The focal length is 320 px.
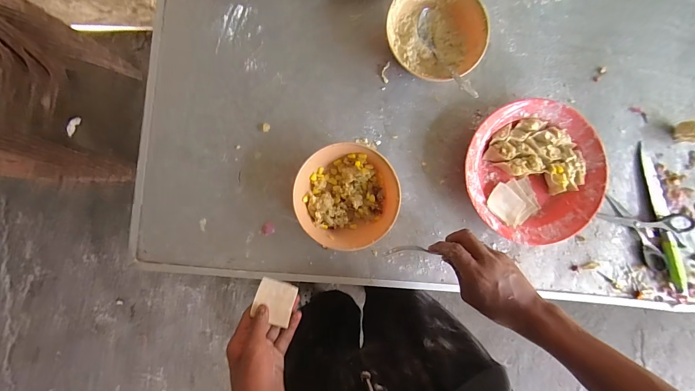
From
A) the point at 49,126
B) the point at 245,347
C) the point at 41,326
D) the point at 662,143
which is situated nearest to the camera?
the point at 245,347

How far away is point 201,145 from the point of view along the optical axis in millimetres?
476

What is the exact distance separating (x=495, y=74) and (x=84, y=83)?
53.11 inches

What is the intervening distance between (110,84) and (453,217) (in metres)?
1.310

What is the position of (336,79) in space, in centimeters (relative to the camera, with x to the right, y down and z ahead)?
(-1.7, -17.4, 47.8)

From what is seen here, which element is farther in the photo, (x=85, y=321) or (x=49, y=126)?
(x=85, y=321)

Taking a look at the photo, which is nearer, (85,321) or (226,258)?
(226,258)

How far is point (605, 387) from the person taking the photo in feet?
1.071

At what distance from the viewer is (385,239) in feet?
1.601

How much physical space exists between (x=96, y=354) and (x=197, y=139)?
117.0cm

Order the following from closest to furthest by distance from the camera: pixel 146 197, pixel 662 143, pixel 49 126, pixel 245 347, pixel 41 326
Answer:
pixel 245 347, pixel 146 197, pixel 662 143, pixel 49 126, pixel 41 326

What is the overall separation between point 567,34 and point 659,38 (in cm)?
15.2

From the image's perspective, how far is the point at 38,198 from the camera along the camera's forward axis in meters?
1.157

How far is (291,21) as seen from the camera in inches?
18.99

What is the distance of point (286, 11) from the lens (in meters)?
0.482

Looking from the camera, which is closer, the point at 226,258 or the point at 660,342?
the point at 226,258

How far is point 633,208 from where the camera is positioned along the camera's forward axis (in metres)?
0.509

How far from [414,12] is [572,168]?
0.331 meters

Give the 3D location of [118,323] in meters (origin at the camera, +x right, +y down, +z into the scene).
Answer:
(-0.841, 0.471, 1.176)

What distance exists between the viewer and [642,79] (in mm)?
503

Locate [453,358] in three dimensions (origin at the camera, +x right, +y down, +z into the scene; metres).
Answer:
(0.126, 0.193, 0.379)

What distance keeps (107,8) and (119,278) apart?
94.1 centimetres

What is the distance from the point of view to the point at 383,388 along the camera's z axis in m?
0.363
